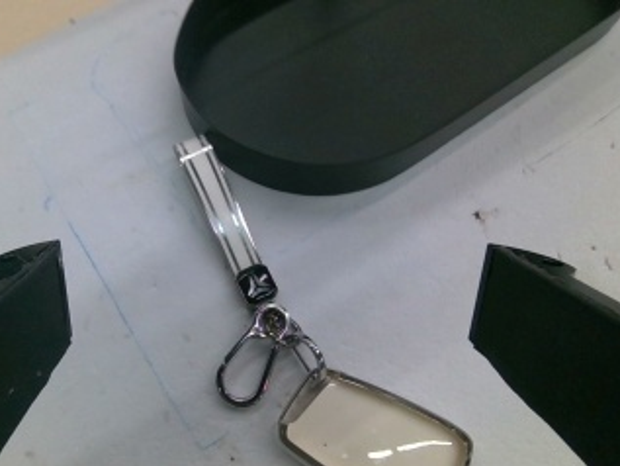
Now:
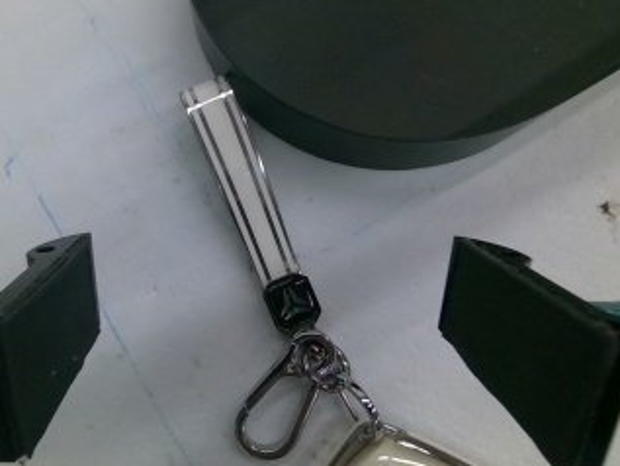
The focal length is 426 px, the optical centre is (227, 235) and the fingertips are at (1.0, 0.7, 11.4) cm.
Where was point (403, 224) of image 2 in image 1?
[337, 231]
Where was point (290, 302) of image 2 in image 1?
[255, 285]
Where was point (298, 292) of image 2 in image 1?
[260, 277]
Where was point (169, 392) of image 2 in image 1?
[164, 361]
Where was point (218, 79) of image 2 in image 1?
[200, 136]
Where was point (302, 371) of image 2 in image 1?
[265, 334]
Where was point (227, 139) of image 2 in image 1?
[209, 179]
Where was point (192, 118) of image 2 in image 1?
[184, 165]
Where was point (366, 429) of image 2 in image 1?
[315, 375]
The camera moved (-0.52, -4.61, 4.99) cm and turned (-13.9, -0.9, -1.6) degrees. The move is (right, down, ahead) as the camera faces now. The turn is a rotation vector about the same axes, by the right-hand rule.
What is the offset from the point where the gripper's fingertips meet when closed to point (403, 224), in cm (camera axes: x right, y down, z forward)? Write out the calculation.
In image 1: (337, 231)
Lens distortion: small
With the camera's turn undone = (337, 231) rotated by (13.9, 0.9, 1.6) degrees = (349, 128)
Disparity in y = 128 − 224 = -96 px
Pixels from centre = 128 − 235 = -107 px
Depth = (focal length × move down − pixels from centre × move ahead) ÷ disparity = (426 × (-4.61) − (-107) × 4.99) ÷ (-96) = (-1963.86 − (-533.93)) ÷ (-96) = -1429.93 ÷ (-96) = 14.9 cm
Right of the camera = (x − centre x) × depth ÷ focal length = (403 − 227) × 14.9 ÷ 426 = 6.2 cm
Down from the camera = (y − centre y) × depth ÷ focal length = (224 − 235) × 14.9 ÷ 426 = -0.4 cm
From the fingertips = (right, down, depth) − fingertips = (6.2, -0.4, 14.9) − (1.0, 0.7, 11.4) = (5.2, -1.1, 3.5) cm
Between the fingers? no
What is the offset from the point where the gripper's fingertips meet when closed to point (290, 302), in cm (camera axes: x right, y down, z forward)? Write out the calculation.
In image 1: (255, 285)
Lens distortion: small
With the camera's turn undone = (255, 285) rotated by (13.9, 0.9, 1.6) degrees = (262, 182)
Disparity in y = 182 − 302 = -120 px
Pixels from centre = 182 − 235 = -53 px
Depth = (focal length × move down − pixels from centre × move ahead) ÷ disparity = (426 × (-4.61) − (-53) × 4.99) ÷ (-120) = (-1963.86 − (-264.47)) ÷ (-120) = -1699.39 ÷ (-120) = 14.2 cm
Right of the camera = (x − centre x) × depth ÷ focal length = (290 − 227) × 14.2 ÷ 426 = 2.1 cm
Down from the camera = (y − centre y) × depth ÷ focal length = (302 − 235) × 14.2 ÷ 426 = 2.2 cm
From the fingertips = (right, down, depth) − fingertips = (2.1, 2.2, 14.2) − (1.0, 0.7, 11.4) = (1.1, 1.5, 2.8) cm
Between the fingers? no
